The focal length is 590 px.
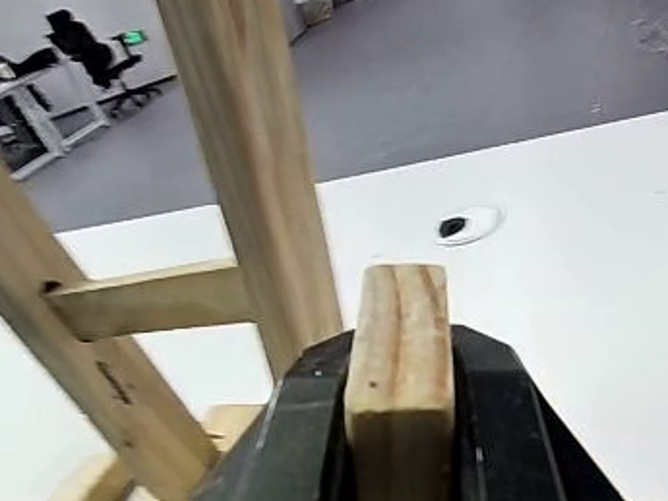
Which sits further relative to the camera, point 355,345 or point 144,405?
point 144,405

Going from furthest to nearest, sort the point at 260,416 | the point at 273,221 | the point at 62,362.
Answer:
the point at 62,362 → the point at 273,221 → the point at 260,416

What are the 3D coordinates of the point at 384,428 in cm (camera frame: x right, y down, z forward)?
(0.6, 2.1, 6.7)

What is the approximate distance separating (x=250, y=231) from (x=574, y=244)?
9.89 inches

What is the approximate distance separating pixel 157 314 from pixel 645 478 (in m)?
0.21

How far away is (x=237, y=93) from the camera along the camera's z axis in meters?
0.17

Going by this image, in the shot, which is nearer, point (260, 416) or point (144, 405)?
point (260, 416)

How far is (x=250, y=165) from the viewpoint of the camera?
0.18 meters

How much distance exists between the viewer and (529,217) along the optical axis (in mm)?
409

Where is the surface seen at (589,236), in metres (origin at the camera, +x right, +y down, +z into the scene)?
(0.164, -0.009, 0.365)

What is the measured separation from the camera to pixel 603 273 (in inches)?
13.05

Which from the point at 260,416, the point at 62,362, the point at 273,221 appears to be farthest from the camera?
the point at 62,362

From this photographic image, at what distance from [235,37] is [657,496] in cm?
22.2

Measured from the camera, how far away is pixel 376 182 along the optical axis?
560 millimetres

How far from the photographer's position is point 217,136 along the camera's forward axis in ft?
0.57

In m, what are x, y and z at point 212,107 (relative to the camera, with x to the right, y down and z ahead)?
(-0.033, -0.039, 0.170)

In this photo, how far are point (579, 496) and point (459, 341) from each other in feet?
0.10

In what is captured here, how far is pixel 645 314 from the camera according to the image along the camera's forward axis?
0.960 ft

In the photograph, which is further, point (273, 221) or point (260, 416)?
point (273, 221)

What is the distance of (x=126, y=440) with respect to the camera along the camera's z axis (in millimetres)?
296

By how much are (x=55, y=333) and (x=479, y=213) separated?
297 millimetres

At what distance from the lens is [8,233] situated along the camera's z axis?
26.3 cm

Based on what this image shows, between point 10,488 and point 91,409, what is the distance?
0.590 ft
